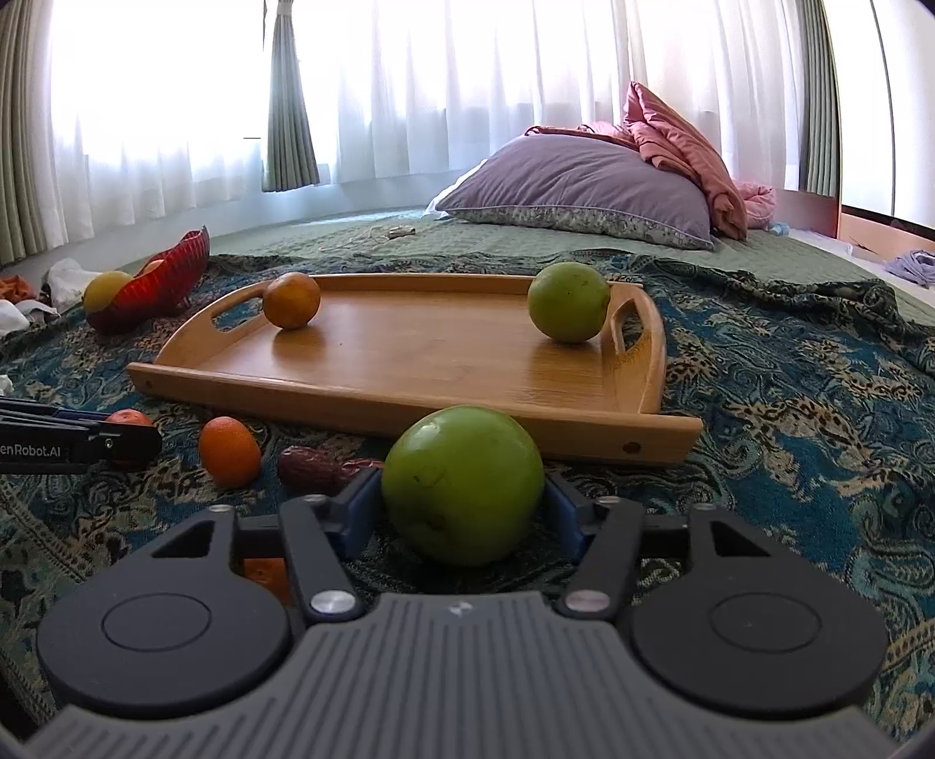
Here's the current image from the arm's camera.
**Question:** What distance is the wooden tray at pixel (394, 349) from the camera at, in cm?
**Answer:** 30.5 centimeters

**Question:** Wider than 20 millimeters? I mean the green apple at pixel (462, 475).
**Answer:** yep

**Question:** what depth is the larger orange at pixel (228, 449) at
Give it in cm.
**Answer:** 17.5 centimeters

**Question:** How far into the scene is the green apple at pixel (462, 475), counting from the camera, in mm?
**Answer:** 114 millimeters

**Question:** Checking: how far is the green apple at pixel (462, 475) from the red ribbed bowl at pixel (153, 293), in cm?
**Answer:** 49.2 centimeters

